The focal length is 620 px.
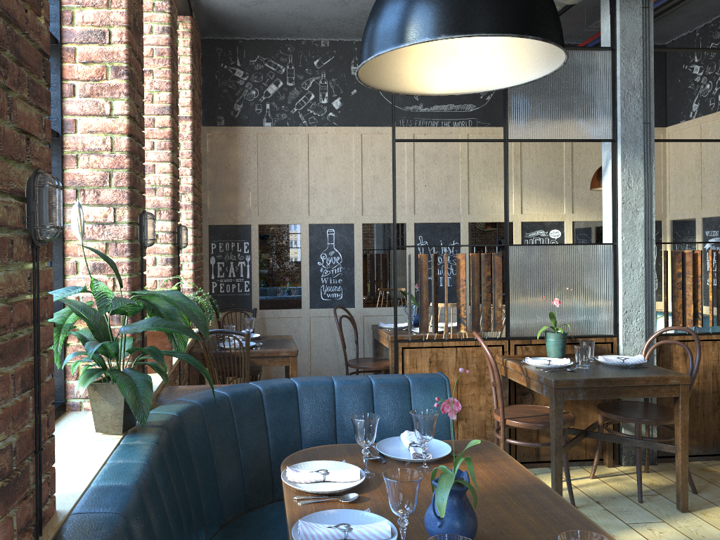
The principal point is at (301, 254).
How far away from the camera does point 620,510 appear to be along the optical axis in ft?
10.8

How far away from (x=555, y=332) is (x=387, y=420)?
1.66 metres

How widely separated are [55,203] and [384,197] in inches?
181

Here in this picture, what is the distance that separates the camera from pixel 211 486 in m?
2.31

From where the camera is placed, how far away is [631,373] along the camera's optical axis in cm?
329

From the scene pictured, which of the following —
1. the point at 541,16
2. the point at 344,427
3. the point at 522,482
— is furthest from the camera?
the point at 344,427

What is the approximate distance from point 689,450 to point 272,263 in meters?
3.40

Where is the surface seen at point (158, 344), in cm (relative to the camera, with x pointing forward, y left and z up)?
(301, 69, -44)

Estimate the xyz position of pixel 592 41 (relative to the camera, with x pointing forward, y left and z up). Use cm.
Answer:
(577, -271, 198)

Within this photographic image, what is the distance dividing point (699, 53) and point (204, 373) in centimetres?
550

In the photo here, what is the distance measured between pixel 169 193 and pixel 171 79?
649 millimetres

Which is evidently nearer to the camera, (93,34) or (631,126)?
(93,34)

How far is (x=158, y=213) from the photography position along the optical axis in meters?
3.51

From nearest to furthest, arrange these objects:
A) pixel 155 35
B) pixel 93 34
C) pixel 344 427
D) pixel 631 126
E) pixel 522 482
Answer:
pixel 522 482, pixel 93 34, pixel 344 427, pixel 155 35, pixel 631 126

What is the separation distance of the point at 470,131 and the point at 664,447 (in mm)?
3247

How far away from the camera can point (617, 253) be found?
3976mm

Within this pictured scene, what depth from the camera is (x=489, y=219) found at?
18.8ft

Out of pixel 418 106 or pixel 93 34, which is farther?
pixel 418 106

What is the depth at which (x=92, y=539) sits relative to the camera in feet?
4.12

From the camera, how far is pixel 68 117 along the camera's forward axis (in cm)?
230

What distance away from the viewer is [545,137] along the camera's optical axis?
397 centimetres

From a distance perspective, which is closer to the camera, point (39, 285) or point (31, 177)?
point (31, 177)

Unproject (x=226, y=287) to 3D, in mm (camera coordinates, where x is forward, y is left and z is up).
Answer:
(5546, 665, -304)
